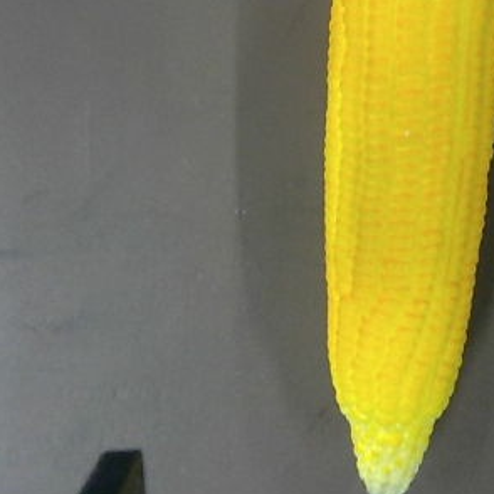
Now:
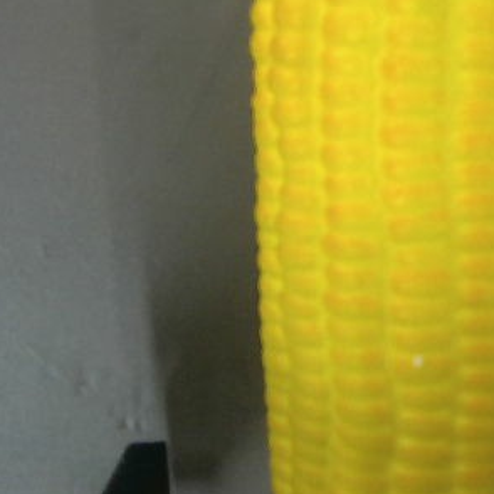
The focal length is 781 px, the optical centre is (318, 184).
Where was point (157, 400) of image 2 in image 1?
[253, 196]
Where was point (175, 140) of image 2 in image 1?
[277, 44]
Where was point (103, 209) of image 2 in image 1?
[233, 80]
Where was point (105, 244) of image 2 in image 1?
[232, 101]
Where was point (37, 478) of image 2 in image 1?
[179, 238]
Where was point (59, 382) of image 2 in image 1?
[198, 180]
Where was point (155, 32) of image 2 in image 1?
out of view
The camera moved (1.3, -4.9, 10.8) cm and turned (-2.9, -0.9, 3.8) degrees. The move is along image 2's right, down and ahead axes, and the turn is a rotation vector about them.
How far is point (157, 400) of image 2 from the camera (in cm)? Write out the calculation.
Same point in image 1: (253, 196)
Lens distortion: small
Without the rotation = (253, 196) rotated by (2.9, 0.9, -3.8) degrees = (265, 160)
Parallax in y = 160 - 400 = -240 px
Pixels from centre = 160 - 184 = -24 px
Depth = (focal length * move down - pixels from centre * move ahead) / parallax = (781 * (-4.9) - (-24) * 10.8) / (-240) = (-3826.9 - (-259.2)) / (-240) = -3567.7 / (-240) = 14.9 cm
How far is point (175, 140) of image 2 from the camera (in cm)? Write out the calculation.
Same point in image 1: (277, 44)
Lens distortion: small
Without the rotation = (277, 44) rotated by (2.9, 0.9, -3.8) degrees = (278, 6)
Parallax in y = 6 - 140 = -134 px
Pixels from centre = 6 - 184 = -178 px
Depth = (focal length * move down - pixels from centre * move ahead) / parallax = (781 * (-4.9) - (-178) * 10.8) / (-134) = (-3826.9 - (-1922.4)) / (-134) = -1904.5 / (-134) = 14.2 cm
